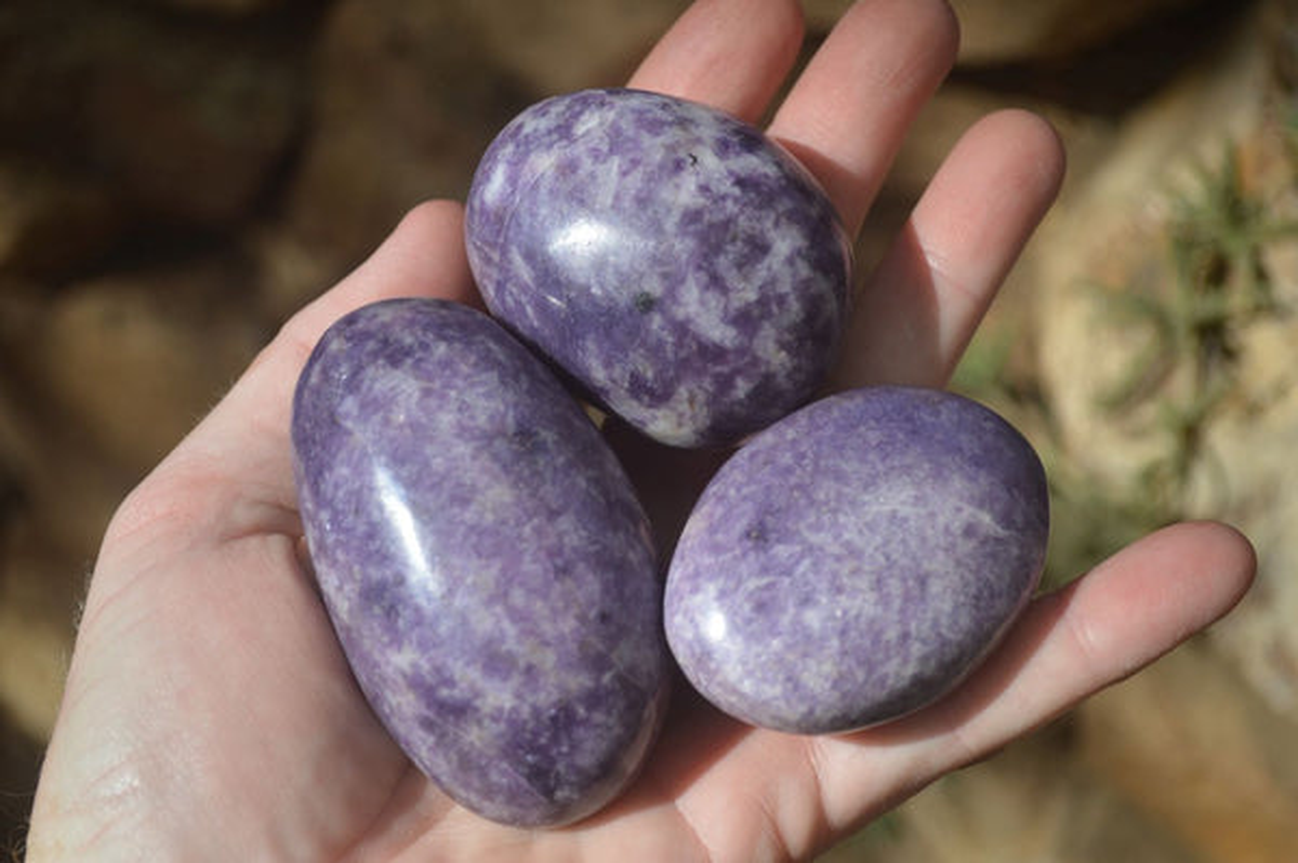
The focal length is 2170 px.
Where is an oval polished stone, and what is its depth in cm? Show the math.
Location: (479, 559)
Edge pixels: (375, 308), (587, 814)
Apparent size = √((587 − 375)² + (814 − 308)²) = 549 px
Actual size ≈ 6.6 cm
Depth = focal length × actual size / apparent size = 2170 × 6.6 / 549 = 26.1 cm
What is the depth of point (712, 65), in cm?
32.7
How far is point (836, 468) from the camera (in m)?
0.265
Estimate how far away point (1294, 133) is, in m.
0.375
